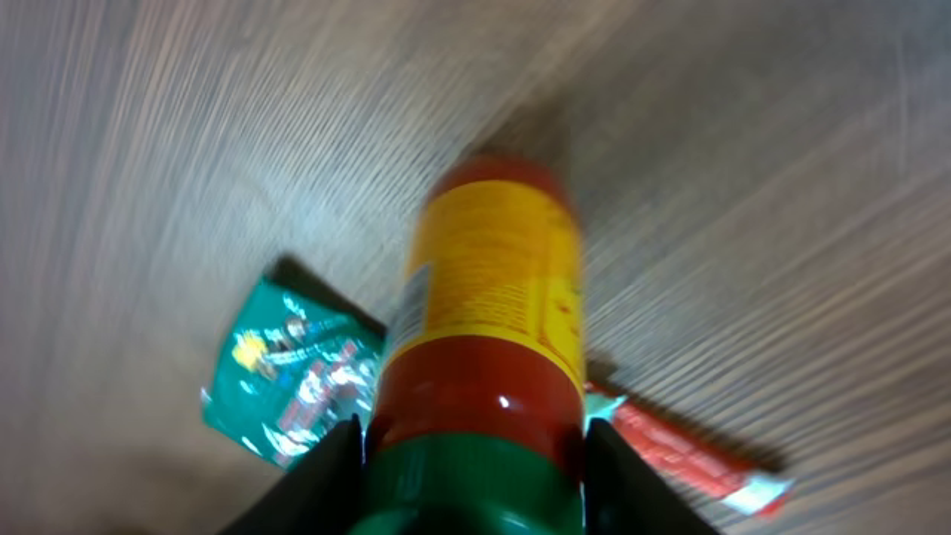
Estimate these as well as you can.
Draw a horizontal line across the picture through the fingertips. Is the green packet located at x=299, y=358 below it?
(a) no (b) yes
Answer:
a
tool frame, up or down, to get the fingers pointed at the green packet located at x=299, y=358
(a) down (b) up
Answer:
a
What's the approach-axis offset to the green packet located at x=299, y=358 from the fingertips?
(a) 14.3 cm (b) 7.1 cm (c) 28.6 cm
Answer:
a
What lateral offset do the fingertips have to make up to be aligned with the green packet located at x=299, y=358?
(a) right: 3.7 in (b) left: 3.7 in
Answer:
b
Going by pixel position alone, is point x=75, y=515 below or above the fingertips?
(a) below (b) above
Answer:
a
